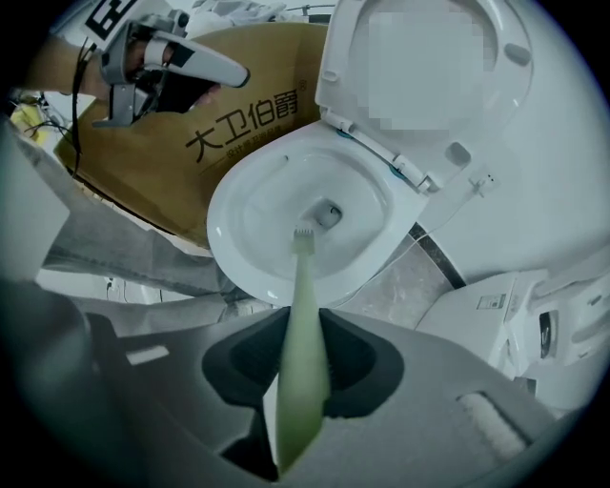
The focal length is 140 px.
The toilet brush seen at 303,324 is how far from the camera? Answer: 9.9 centimeters
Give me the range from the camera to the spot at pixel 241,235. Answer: 29.5 centimeters
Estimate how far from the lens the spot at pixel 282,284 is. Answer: 21.2 centimeters
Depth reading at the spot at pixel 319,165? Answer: 38.7 centimeters
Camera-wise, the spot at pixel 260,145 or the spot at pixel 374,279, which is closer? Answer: the spot at pixel 260,145
